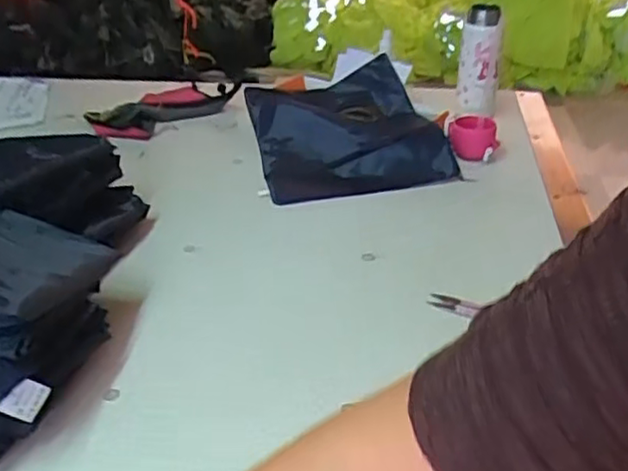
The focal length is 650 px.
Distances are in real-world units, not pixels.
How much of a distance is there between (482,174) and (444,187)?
82 mm

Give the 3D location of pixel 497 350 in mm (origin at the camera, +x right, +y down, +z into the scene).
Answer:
(70, 44, 245)

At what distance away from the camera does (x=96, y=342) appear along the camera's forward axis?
623 millimetres

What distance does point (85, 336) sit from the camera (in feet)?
2.01

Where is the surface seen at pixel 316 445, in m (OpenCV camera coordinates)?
(0.001, 0.093, 0.292)

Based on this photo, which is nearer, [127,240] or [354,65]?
[127,240]

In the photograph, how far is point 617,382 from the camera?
21.8cm

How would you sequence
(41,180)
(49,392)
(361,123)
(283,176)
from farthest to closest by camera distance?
(361,123)
(283,176)
(41,180)
(49,392)

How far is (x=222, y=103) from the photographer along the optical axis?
1.19 m

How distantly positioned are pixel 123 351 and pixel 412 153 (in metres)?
0.52

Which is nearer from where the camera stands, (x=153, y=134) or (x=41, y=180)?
(x=41, y=180)

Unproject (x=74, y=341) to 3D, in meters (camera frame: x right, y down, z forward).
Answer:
(-0.214, 0.095, 0.598)

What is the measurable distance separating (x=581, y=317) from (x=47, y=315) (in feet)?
1.57

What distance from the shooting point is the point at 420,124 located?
3.296 feet

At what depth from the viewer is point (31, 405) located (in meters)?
0.55

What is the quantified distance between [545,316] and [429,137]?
0.77 m

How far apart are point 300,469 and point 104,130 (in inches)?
37.28

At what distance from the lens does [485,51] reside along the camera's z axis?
109.0 cm

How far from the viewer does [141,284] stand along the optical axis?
75.8 cm

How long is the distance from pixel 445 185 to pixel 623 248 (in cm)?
71.6

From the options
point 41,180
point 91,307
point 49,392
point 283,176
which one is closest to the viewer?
point 49,392

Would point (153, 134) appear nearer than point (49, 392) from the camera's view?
No

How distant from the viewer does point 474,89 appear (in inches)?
44.80
